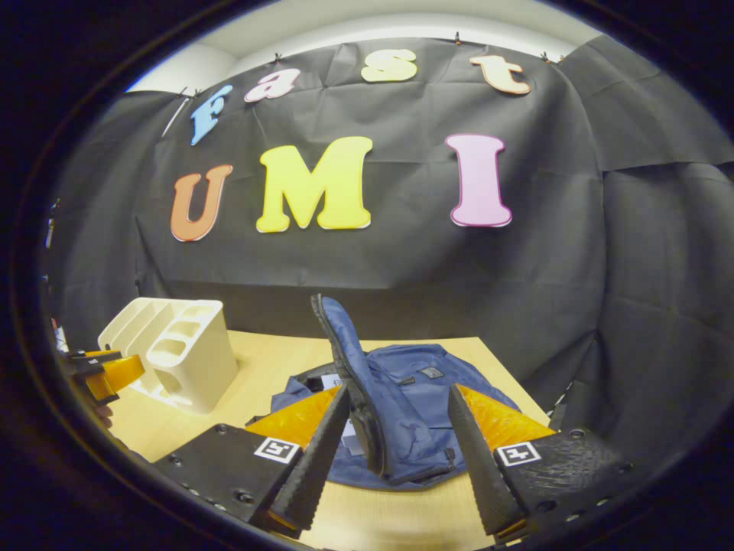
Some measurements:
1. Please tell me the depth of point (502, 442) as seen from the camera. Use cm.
approx. 6.2 centimetres
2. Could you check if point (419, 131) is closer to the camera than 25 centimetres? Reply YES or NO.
NO
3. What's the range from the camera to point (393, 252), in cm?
approx. 65.0 centimetres
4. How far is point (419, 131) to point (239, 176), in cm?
approx. 57.1 centimetres
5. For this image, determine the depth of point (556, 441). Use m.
approx. 0.048 metres
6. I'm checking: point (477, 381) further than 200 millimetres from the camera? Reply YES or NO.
YES
